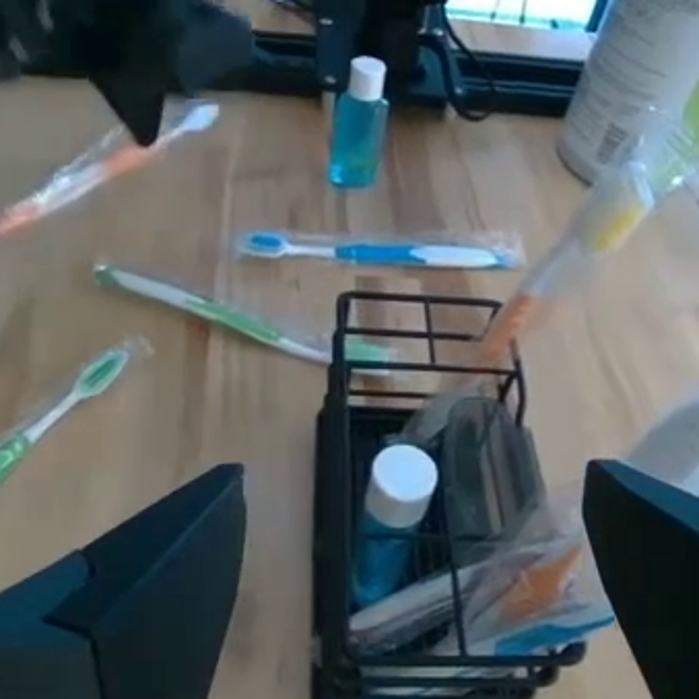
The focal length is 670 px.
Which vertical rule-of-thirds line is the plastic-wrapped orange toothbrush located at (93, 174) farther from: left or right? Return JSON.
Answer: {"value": "right"}
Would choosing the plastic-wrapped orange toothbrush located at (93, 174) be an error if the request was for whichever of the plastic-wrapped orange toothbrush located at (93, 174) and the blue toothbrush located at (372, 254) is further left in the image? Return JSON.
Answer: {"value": "no"}
